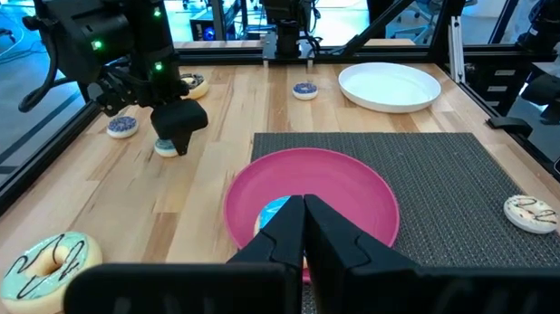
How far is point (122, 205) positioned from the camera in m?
0.37

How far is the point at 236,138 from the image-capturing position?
481mm

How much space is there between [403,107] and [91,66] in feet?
1.54

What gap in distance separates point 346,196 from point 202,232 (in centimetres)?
17.9

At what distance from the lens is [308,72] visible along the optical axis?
687 millimetres

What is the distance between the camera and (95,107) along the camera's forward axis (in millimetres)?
550

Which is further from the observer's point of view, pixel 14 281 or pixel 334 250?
pixel 14 281

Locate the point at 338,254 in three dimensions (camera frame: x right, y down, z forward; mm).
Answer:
(13, 21, 63)

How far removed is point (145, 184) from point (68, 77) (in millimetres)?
160

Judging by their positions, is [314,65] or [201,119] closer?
[201,119]

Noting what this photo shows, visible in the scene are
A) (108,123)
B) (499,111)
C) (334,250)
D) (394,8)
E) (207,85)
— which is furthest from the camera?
(499,111)

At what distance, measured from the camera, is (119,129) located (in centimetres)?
48.3

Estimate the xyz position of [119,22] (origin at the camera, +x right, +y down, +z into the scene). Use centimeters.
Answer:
(-15.9, -13.4, 28.8)

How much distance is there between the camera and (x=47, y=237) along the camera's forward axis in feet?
1.09

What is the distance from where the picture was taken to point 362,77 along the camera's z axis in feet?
2.09

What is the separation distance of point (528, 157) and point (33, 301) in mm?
622

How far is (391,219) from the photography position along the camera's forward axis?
31.6 centimetres

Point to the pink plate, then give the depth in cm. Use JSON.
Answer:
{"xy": [350, 177], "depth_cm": 38.7}
